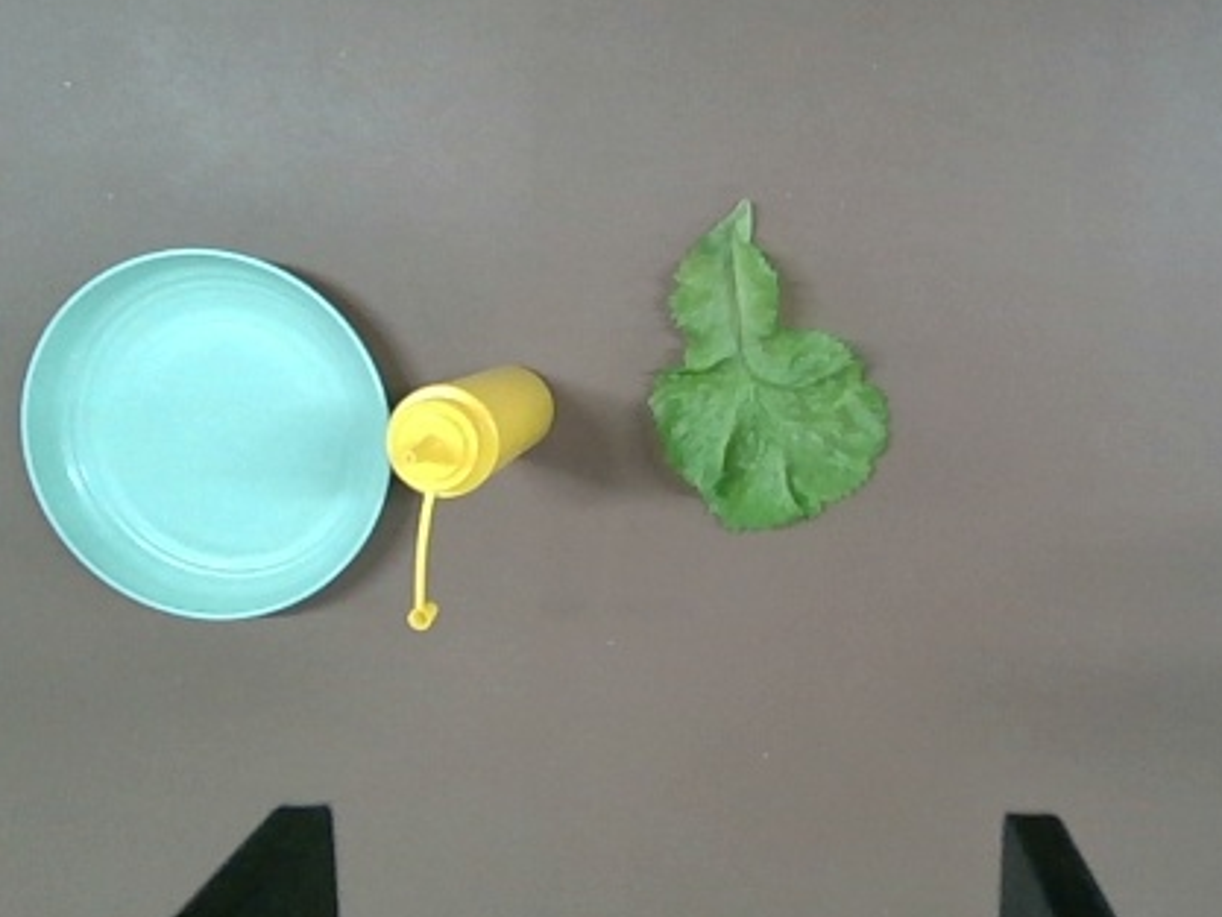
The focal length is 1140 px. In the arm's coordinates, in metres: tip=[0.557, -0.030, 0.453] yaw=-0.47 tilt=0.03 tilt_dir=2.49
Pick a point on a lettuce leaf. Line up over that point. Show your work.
Lettuce leaf: at (769, 414)
Going straight down, the gripper lands at: (751, 447)
Error right in the image ~ 0.009 m
Error up in the image ~ 0.017 m
Image right, in the arm's axes = (cos(yaw), sin(yaw)) = (cos(-0.47), sin(-0.47)) = (0.892, -0.453)
Image up, in the arm's axes = (-sin(yaw), cos(yaw)) = (0.453, 0.892)
Move = error right * image right + error up * image up = 0.009 * (0.892, -0.453) + 0.017 * (0.453, 0.892) = (0.016, 0.011) m
Goal = tip + move = (0.557, -0.030) + (0.016, 0.011) = (0.573, -0.019) m
Length of the move = sqrt(0.016**2 + 0.011**2) = 0.019 m
Lined up already (within 0.02 m)? 0.019 < 0.02, so yes
